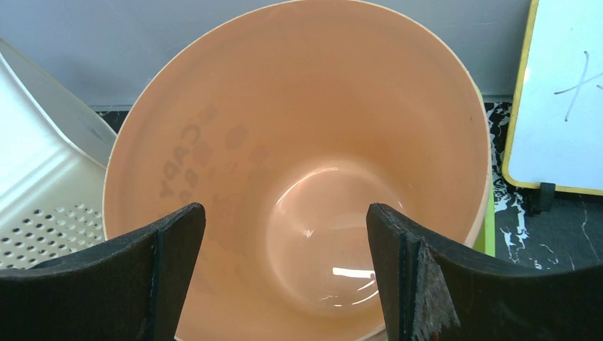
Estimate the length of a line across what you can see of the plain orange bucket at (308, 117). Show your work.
Real size ≈ 22.9 cm
Edge pixels: (107, 170), (488, 170)
Size in pixels = 488 − 107 = 381 px
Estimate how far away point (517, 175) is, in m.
0.341
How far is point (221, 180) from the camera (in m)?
0.323
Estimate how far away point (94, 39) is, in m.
0.487
